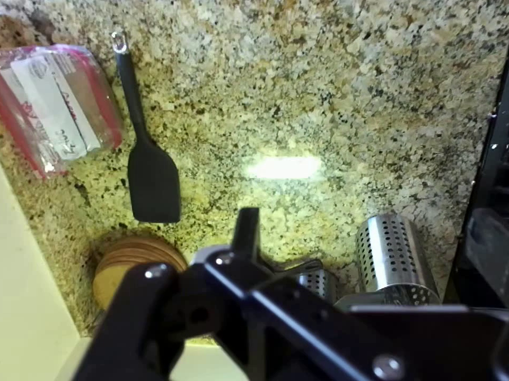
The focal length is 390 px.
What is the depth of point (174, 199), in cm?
73.1
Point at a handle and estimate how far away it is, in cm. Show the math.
Position in the image: (120, 46)
Edges: (116, 32), (143, 140)
Size in the image = √((143 − 116)² + (140 − 32)²) = 111 px
Physical size ≈ 17.4 cm
Distance = focal length × physical size / size in the image = 390 × 17.4 / 111 = 61.1 cm
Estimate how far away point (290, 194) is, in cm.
71.9
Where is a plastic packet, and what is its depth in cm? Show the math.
Position in the image: (42, 82)
Edges: (3, 122), (95, 61)
Size in the image = √((95 − 3)² + (122 − 61)²) = 110 px
Physical size ≈ 16.4 cm
Distance = focal length × physical size / size in the image = 390 × 16.4 / 110 = 58.1 cm
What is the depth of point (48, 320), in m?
0.72
